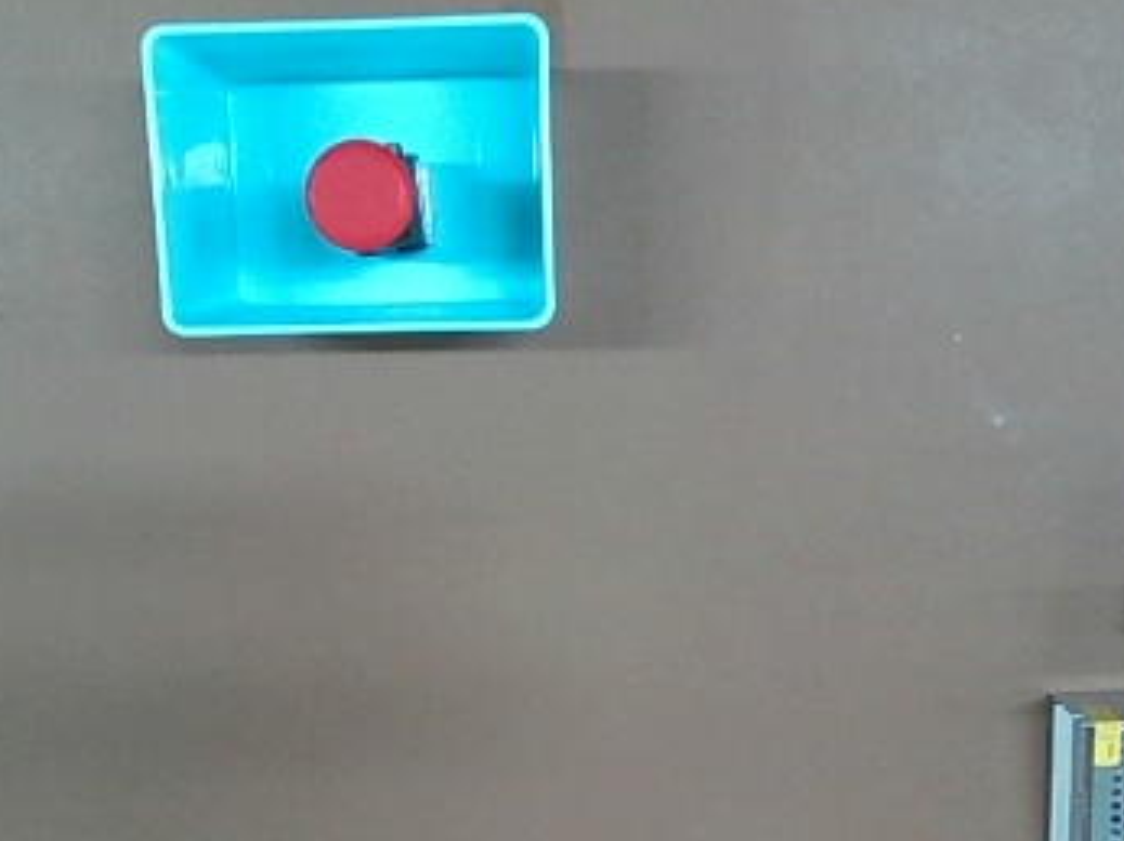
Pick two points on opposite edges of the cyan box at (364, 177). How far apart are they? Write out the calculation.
True size ~ 15.6 cm
Endpoints: (153, 184), (553, 172)
Size in pixels = sqrt((553 - 153)**2 + (184 - 172)**2) = 400 px
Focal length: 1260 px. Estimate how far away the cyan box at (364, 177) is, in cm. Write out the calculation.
Depth = focal length * true size / size in pixels = 1260 * 15.6 / 400 = 49.1 cm
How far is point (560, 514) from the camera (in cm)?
54.1
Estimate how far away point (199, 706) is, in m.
0.56
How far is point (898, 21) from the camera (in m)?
0.50
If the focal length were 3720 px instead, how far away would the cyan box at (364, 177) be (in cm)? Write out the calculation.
Depth = focal length * true size / size in pixels = 3720 * 15.6 / 400 = 145.1 cm
